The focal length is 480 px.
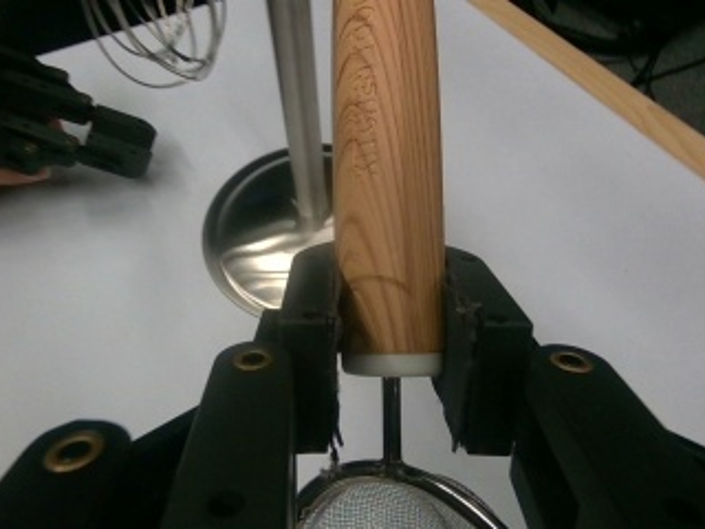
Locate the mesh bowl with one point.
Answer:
(388, 503)

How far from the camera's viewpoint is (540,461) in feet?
0.22

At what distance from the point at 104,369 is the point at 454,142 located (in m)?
0.28

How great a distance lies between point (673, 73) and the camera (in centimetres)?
140.6

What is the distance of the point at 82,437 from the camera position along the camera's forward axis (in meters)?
0.06

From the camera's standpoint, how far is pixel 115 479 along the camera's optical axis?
0.174ft

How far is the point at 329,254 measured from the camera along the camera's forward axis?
0.10 metres

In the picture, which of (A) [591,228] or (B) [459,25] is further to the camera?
(B) [459,25]

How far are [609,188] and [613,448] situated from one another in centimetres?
32.2

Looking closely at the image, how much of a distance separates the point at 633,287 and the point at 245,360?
0.941ft

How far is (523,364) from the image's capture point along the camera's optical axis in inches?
2.98

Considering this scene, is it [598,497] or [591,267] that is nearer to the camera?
[598,497]

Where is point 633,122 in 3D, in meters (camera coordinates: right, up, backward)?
(0.225, 0.114, -0.390)

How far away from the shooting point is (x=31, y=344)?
27.2cm

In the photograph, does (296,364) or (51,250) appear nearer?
(296,364)

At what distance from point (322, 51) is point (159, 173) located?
181 millimetres

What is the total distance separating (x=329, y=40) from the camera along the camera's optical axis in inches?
16.75

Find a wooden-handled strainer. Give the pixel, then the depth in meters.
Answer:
(388, 188), 0.094 meters

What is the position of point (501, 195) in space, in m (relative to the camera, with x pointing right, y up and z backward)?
(0.101, 0.048, -0.331)
